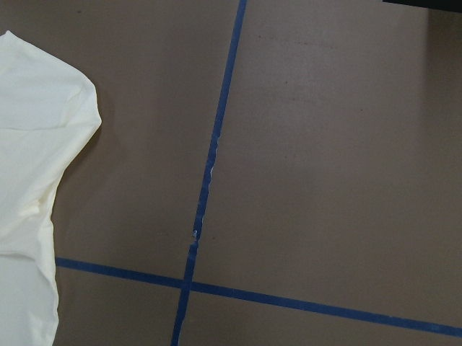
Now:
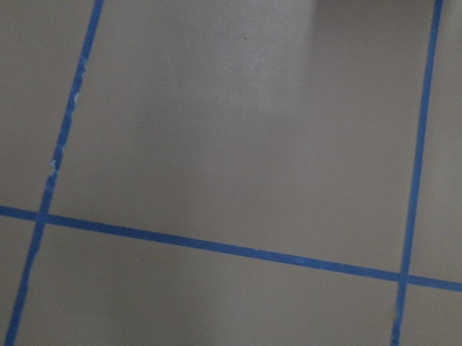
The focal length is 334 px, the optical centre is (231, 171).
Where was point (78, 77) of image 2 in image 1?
[211, 153]
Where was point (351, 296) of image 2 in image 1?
out of view
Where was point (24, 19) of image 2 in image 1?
[162, 103]
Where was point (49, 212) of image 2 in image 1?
[192, 279]
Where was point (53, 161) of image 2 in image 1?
[195, 231]
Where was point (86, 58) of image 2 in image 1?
[218, 135]
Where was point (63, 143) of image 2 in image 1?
[202, 214]
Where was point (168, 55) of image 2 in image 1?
[291, 128]
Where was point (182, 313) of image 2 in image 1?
out of view
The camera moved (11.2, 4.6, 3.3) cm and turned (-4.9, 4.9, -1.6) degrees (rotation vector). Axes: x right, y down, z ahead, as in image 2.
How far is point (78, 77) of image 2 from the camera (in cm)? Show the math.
In image 1: (211, 153)
Lens distortion: small
Without the rotation = (211, 153) rotated by (4.9, -4.9, 1.6) degrees = (183, 123)
Parallax in x = 183 - 78 = 105 px
Pixels from centre = 183 - 231 = -48 px
Depth = (focal length * move right - pixels from centre * move ahead) / parallax = (334 * 11.2 - (-48) * 3.3) / 105 = (3740.8 - (-158.4)) / 105 = 3899.2 / 105 = 37.1 cm
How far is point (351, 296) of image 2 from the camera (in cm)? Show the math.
In image 1: out of view, so can't triangulate
Depth ≈ 36.7 cm
